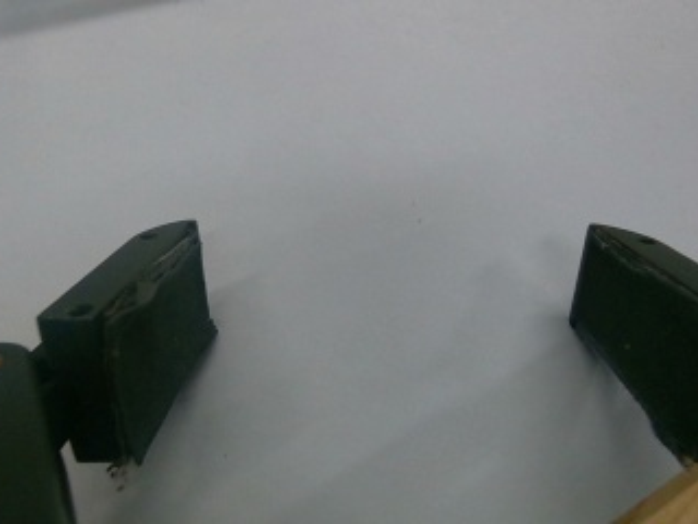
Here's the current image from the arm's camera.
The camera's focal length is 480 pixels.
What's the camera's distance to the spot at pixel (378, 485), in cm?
8.7 centimetres

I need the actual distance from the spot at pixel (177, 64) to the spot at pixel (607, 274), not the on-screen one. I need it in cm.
14.4 centimetres

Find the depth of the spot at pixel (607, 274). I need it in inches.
3.1 inches

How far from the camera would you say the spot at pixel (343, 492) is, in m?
0.086 metres

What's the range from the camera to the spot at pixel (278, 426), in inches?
3.7 inches

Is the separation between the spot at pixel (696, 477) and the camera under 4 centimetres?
No

